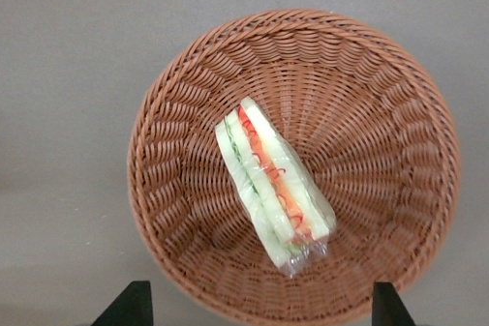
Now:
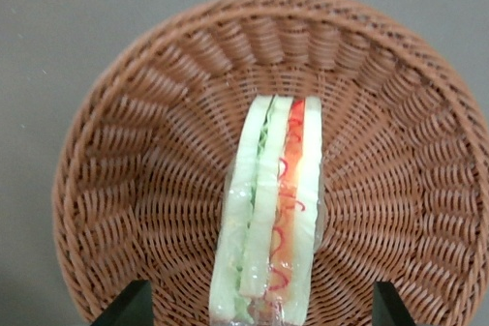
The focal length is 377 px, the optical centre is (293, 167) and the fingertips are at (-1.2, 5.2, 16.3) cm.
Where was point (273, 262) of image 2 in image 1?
[288, 213]
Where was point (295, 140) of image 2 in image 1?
[253, 135]
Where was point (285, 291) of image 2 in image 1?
[304, 223]
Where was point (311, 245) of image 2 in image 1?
[302, 187]
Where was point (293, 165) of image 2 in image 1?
[261, 150]
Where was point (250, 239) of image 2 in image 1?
[267, 211]
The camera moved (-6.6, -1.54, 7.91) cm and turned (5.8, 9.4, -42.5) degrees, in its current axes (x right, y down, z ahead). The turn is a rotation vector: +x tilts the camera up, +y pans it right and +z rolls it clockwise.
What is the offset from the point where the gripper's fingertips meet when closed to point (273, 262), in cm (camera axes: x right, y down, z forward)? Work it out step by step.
In image 1: (288, 213)
Lens distortion: small
Without the rotation = (288, 213) rotated by (-5.8, -9.4, 42.5) degrees = (185, 212)
Shift in x = 185 - 273 = -88 px
Pixels from centre = 185 - 293 = -108 px
Depth = (focal length * move right - pixels from centre * move ahead) / shift = (377 * (-6.6) - (-108) * 7.91) / (-88) = (-2488.2 - (-854.28)) / (-88) = -1633.92 / (-88) = 18.6 cm
Right of the camera = (x - centre x) * depth / focal length = (273 - 293) * 18.6 / 377 = -1.0 cm
Down from the camera = (y - centre y) * depth / focal length = (262 - 167) * 18.6 / 377 = 4.7 cm
Offset = (right, down, depth) - fingertips = (-1.0, 4.7, 18.6) - (-1.2, 5.2, 16.3) = (0.2, -0.5, 2.3) cm
Between the fingers? no
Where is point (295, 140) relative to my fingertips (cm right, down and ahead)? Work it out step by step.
In image 1: (253, 135)
Lens distortion: small
Without the rotation = (253, 135) rotated by (-5.8, -9.4, 42.5) degrees = (214, 128)
Shift in x = 214 - 295 = -81 px
Pixels from centre = 214 - 293 = -79 px
Depth = (focal length * move right - pixels from centre * move ahead) / shift = (377 * (-6.6) - (-79) * 7.91) / (-81) = (-2488.2 - (-624.89)) / (-81) = -1863.31 / (-81) = 23.0 cm
Right of the camera = (x - centre x) * depth / focal length = (295 - 293) * 23.0 / 377 = 0.1 cm
Down from the camera = (y - centre y) * depth / focal length = (140 - 167) * 23.0 / 377 = -1.6 cm
Offset = (right, down, depth) - fingertips = (0.1, -1.6, 23.0) - (-1.2, 5.2, 16.3) = (1.3, -6.8, 6.7) cm
Between the fingers? no
